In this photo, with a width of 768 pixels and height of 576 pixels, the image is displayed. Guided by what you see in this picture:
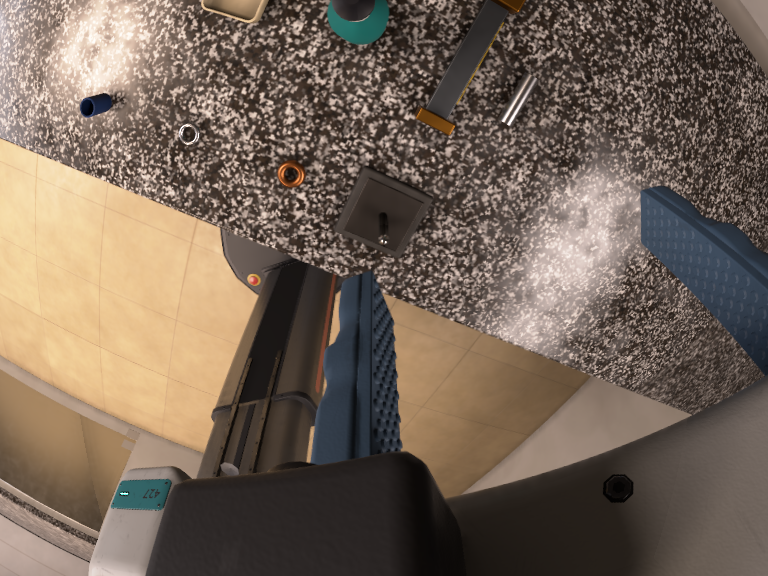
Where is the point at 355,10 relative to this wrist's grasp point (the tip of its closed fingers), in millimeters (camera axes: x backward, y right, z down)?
(-105, -21, -204)

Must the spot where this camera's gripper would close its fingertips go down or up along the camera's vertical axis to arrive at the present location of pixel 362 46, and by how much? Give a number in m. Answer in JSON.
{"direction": "up", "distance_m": 0.285}

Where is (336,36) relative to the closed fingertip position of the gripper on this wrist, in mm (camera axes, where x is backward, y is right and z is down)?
(-263, -56, -296)

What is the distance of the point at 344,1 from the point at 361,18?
20mm

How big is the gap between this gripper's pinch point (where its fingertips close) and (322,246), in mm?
427

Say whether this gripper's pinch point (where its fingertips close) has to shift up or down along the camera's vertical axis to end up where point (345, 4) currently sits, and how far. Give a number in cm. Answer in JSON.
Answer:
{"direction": "up", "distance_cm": 20.6}

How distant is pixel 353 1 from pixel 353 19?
0.02 m

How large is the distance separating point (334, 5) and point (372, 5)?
0.092ft

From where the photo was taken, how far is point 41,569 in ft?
4.93

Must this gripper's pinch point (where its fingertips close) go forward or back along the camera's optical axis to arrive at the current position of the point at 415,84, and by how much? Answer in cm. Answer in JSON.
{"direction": "forward", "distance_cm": 29.8}

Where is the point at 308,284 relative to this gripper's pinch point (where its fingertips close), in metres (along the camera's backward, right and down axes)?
(-1.002, -0.218, -0.012)

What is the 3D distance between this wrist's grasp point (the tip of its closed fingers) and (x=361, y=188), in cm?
37.9

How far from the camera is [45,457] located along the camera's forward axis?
167.5cm

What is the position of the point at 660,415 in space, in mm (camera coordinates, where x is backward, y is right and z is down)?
(-1484, 1288, 594)

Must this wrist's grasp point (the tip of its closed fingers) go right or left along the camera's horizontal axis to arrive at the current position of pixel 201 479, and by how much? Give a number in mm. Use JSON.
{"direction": "left", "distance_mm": 21}

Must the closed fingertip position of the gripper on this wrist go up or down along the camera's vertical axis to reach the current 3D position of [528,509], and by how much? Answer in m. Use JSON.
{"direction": "down", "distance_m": 0.026}

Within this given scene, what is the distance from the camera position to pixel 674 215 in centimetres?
9.8

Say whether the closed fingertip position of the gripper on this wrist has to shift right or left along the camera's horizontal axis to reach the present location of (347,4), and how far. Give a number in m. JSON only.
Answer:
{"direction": "left", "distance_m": 0.026}

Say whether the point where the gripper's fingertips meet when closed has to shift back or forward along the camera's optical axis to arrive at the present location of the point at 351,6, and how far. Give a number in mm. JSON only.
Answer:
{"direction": "forward", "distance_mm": 99}

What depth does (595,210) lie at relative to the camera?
52.4 centimetres
